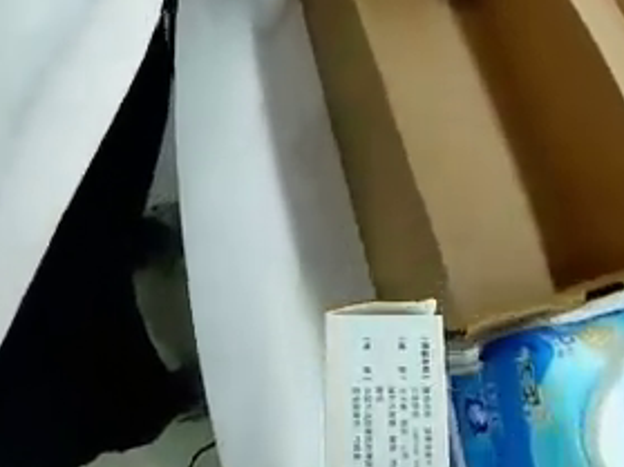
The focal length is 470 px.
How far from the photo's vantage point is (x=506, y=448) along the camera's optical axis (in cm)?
16.2

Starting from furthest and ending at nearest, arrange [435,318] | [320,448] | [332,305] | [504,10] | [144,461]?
1. [144,461]
2. [504,10]
3. [332,305]
4. [320,448]
5. [435,318]

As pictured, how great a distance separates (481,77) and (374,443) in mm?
307

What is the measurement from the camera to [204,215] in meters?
0.263

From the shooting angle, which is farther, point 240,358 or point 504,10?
point 504,10

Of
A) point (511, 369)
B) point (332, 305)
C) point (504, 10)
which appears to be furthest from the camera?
point (504, 10)

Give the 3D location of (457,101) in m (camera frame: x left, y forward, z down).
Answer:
(-0.100, 0.313, -0.095)

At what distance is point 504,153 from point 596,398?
207mm

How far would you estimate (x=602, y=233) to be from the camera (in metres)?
0.257

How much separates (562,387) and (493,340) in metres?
0.039

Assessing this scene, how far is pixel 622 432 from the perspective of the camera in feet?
0.418

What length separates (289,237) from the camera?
26.6 centimetres

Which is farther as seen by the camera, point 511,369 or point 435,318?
point 511,369

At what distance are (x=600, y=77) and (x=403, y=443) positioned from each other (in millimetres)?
258

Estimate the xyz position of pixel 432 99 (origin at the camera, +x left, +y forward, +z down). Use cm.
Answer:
(-8.1, 31.0, -9.4)

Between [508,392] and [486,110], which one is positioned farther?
[486,110]

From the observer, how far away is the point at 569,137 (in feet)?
0.904

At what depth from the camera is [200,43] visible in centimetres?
30.4

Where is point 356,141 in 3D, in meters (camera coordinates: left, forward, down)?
(-0.023, 0.251, -0.050)

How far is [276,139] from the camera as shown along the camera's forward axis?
0.286 metres

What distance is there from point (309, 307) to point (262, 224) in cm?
5.4

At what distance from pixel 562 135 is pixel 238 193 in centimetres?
21.4

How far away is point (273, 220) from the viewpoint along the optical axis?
0.880ft
